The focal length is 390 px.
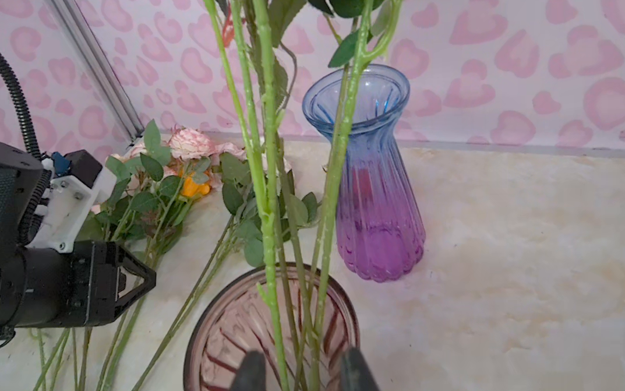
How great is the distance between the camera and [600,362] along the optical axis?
0.38m

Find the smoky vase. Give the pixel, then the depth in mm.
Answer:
[209, 323], 237 mm

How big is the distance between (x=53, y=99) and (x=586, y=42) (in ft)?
2.92

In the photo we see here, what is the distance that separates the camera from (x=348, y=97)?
0.20m

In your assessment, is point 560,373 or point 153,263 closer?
point 560,373

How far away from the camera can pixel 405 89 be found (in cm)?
34.0

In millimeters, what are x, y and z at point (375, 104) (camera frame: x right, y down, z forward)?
(63, -86, 384)

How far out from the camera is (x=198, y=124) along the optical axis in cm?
82.8

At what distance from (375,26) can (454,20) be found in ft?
1.28

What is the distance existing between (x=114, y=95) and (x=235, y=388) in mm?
893

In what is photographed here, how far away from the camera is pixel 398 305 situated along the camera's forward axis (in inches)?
17.82

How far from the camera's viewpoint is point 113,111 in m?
0.86

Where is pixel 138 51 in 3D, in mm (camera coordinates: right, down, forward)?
(-349, -271, 746)

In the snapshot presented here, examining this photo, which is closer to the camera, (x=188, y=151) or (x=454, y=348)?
(x=454, y=348)

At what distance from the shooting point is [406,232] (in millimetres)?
430

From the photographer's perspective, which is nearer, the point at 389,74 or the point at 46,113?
the point at 389,74

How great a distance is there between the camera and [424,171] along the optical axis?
0.58m

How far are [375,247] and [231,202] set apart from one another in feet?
0.79
